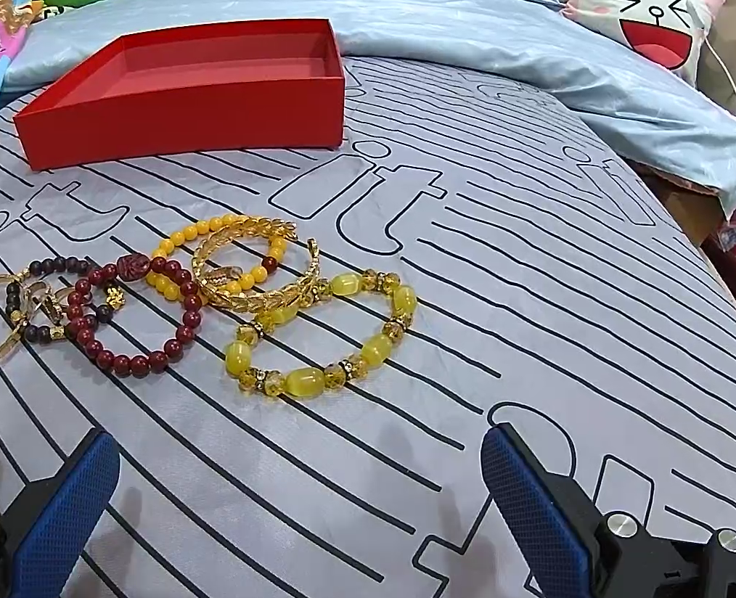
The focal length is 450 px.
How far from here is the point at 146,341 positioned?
171mm

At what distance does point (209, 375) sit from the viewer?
0.536 ft

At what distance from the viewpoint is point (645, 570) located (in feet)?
0.183

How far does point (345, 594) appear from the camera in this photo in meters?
0.112

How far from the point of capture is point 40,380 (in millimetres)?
149

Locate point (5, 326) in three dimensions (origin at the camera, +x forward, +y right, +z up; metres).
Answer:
(0.166, -0.174, -0.013)

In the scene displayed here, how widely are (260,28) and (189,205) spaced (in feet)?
0.991

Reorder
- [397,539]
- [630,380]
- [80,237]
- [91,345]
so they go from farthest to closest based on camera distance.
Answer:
[80,237] → [630,380] → [91,345] → [397,539]

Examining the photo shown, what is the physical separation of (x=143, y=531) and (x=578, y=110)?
60.5cm

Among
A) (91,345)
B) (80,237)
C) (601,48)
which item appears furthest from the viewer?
(601,48)

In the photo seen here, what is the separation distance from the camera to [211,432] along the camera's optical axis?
0.146 metres

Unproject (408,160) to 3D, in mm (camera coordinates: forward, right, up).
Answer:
(288, 28, 91)

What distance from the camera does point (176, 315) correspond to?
0.599 ft

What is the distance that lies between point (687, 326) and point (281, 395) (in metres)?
0.218

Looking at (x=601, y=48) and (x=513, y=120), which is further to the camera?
(x=601, y=48)

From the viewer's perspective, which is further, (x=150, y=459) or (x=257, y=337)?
(x=257, y=337)

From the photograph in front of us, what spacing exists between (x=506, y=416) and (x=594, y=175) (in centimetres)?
23.7

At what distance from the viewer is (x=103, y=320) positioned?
0.571 ft

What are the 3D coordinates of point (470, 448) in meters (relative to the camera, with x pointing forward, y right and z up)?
(0.152, 0.038, -0.053)

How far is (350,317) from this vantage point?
19.1 cm

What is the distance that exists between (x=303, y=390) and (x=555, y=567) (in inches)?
4.26

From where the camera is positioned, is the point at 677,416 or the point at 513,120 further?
the point at 513,120

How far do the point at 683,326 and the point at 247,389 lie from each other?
227 millimetres
